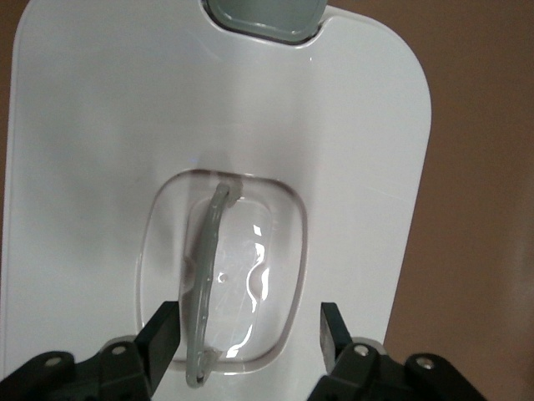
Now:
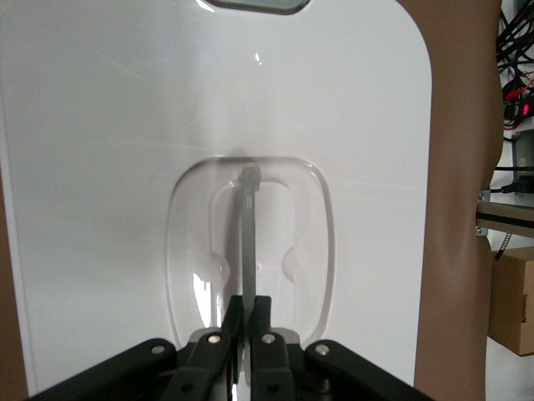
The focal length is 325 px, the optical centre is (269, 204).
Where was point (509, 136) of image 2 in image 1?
out of view
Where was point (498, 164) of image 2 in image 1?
out of view
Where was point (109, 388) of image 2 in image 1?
on the gripper
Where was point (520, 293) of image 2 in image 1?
out of view
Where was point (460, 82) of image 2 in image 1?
out of view
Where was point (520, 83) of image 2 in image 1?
out of view
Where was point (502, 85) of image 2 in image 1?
out of view
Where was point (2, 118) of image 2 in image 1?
out of view
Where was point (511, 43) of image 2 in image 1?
out of view
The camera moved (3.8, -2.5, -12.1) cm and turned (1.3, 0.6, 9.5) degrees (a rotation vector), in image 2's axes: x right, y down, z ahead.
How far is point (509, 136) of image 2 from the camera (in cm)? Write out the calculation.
Match in image 1: out of view, so can't triangulate
Estimated depth: about 57.3 cm
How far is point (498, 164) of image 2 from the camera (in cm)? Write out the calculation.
Match in image 1: out of view, so can't triangulate
Estimated depth: about 57.0 cm
